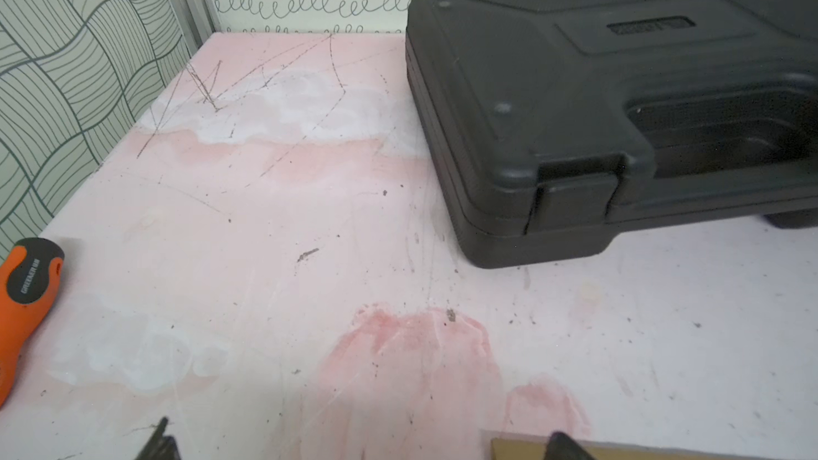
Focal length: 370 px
Using the gripper's own axes, the move from the fingertips to the black case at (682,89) is 0.15 m to the right, 0.07 m up and 0.12 m forward.
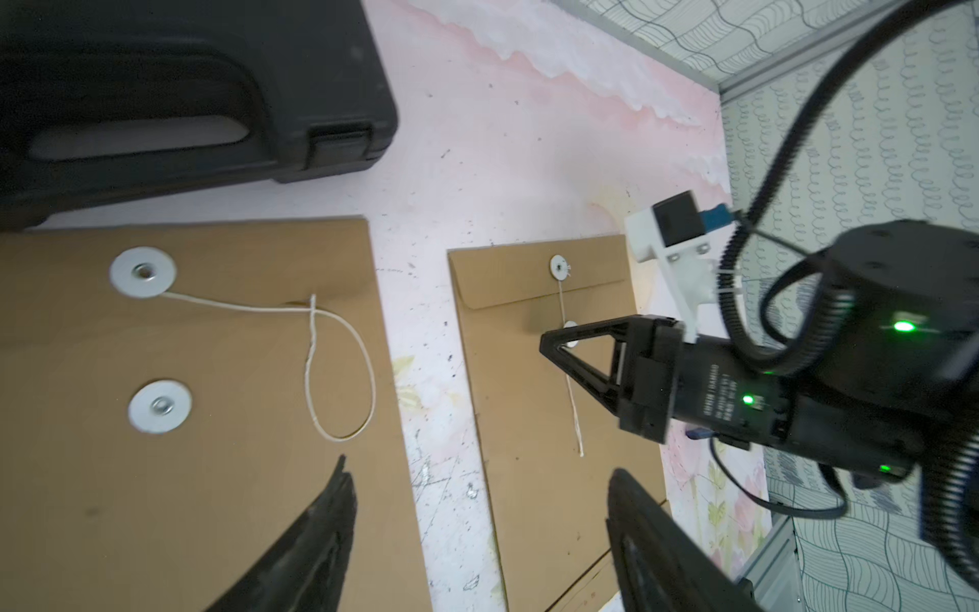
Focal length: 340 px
Using the gripper's own axes, the move from the fingertips to the black tool case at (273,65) is 0.10 m to the left, 0.11 m up and 0.13 m forward.
